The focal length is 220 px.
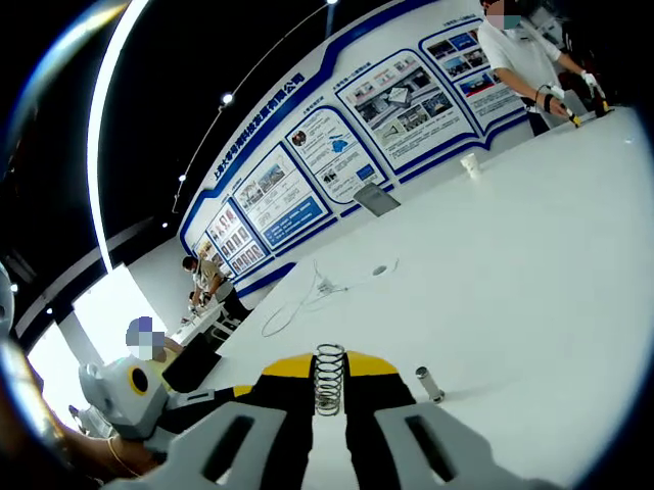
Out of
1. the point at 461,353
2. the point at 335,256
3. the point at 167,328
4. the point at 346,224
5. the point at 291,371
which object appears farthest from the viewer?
the point at 167,328

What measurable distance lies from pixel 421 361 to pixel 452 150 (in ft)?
6.859

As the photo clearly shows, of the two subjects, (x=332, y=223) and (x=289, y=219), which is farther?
(x=289, y=219)

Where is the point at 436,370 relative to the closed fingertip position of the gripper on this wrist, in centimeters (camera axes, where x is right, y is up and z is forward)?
(11.7, -7.2, 7.1)

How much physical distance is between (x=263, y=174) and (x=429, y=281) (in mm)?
2614

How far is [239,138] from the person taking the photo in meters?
2.360

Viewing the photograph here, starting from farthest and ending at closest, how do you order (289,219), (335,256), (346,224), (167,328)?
(167,328)
(289,219)
(346,224)
(335,256)

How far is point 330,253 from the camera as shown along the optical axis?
102.9cm

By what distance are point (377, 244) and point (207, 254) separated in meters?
4.073

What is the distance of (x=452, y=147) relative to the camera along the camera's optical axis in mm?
1633

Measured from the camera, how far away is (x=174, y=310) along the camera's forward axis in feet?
11.380

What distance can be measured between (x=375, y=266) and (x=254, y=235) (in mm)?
2824

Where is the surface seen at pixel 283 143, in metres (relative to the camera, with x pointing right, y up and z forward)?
(-0.546, 1.263, 2.219)

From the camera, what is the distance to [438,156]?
1.733 meters

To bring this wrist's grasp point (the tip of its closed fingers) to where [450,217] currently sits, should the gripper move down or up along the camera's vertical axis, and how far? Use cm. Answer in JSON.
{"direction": "up", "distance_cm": 15.7}

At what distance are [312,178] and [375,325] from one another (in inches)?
87.29

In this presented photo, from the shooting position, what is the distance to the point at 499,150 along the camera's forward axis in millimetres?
1434

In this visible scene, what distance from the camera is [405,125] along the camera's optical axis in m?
1.701

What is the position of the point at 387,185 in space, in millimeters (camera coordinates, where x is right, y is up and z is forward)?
(582, 688, 2070)

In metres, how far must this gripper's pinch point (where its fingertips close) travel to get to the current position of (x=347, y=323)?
0.297

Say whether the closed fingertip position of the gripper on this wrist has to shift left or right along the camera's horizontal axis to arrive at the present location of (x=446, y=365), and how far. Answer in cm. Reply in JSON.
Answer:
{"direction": "right", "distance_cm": 12.6}

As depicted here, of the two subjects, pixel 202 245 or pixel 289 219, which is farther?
pixel 202 245

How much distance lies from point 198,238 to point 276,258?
193.6cm

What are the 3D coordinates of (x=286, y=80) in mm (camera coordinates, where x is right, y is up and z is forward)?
(-494, 1931, 1795)

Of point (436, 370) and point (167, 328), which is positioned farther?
point (167, 328)

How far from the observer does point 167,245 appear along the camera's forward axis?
3.809 m

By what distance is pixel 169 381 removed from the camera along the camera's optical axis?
0.426m
